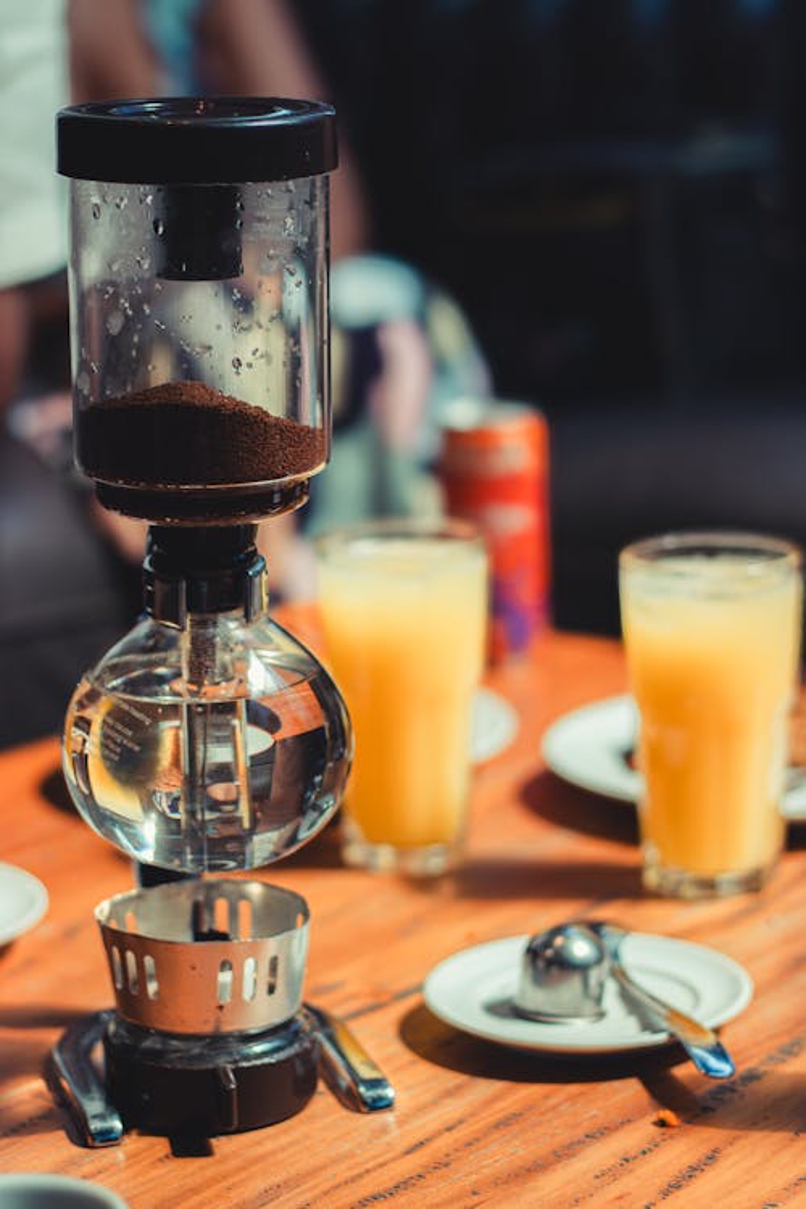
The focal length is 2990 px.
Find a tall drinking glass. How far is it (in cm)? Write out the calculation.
Pixel: (713, 702)
Edges: (710, 895), (713, 534)
Size in pixels = √((713 − 710)² + (895 − 534)²) = 361 px
Real size ≈ 14.8 cm
Distance from the camera = focal length × real size ÷ size in pixels = 2990 × 14.8 ÷ 361 = 122.6 cm
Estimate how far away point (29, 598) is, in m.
2.040
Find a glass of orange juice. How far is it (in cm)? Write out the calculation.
Pixel: (407, 684)
Edges: (403, 519), (413, 874)
Size in pixels = √((413 − 403)² + (874 − 519)²) = 355 px
Real size ≈ 15.3 cm
Distance from the camera = focal length × real size ÷ size in pixels = 2990 × 15.3 ÷ 355 = 128.9 cm
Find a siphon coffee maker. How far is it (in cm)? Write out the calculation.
Pixel: (202, 639)
Edges: (194, 99), (202, 1130)
Size in pixels = √((202 − 194)² + (1130 − 99)²) = 1031 px
Real size ≈ 34.9 cm
Distance from the camera = focal length × real size ÷ size in pixels = 2990 × 34.9 ÷ 1031 = 101.2 cm
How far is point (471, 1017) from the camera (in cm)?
106.5
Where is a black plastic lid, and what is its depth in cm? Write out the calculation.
Pixel: (195, 139)
Edges: (57, 142), (334, 136)
Size in pixels = √((334 − 57)² + (142 − 136)²) = 277 px
Real size ≈ 8.9 cm
Distance from the camera = focal length × real size ÷ size in pixels = 2990 × 8.9 ÷ 277 = 96.1 cm
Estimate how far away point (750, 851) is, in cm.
122.3
